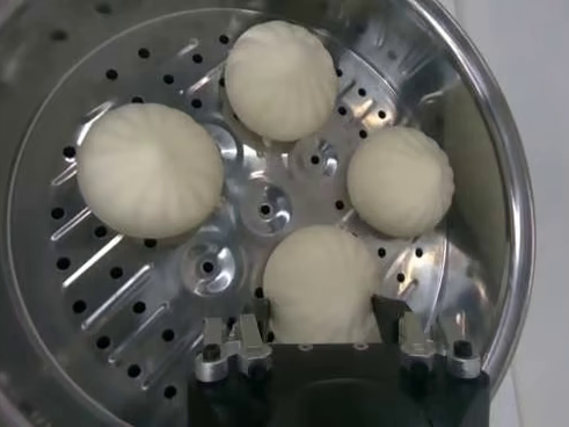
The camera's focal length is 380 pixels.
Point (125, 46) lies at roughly 244 mm from the camera.
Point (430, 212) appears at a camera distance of 241 mm.
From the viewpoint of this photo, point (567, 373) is 375 mm away.
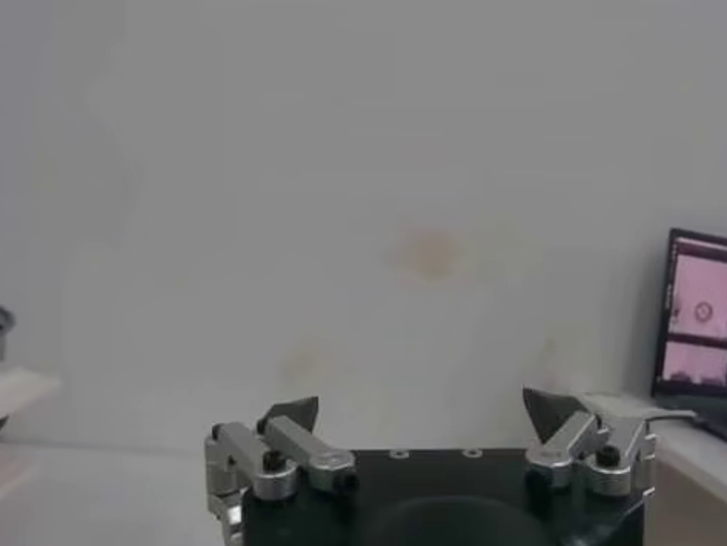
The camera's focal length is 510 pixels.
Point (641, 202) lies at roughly 741 mm from the camera.
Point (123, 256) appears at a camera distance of 670 mm.
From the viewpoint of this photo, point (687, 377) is 704 mm away.
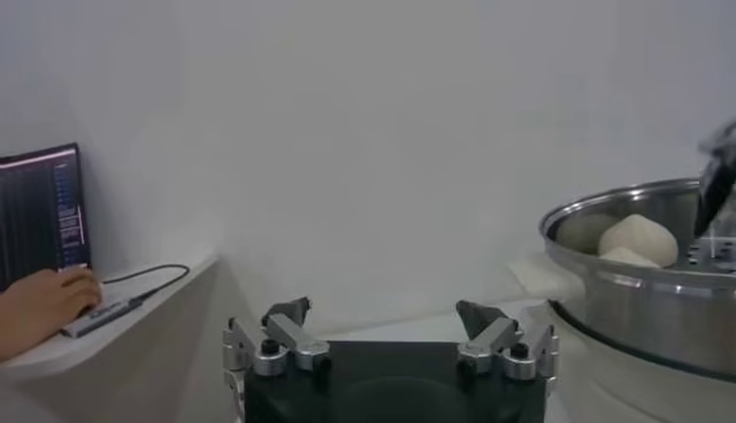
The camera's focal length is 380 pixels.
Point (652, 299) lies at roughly 258 mm from the camera.
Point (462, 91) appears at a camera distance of 612 mm.
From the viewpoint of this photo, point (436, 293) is 685 mm away.
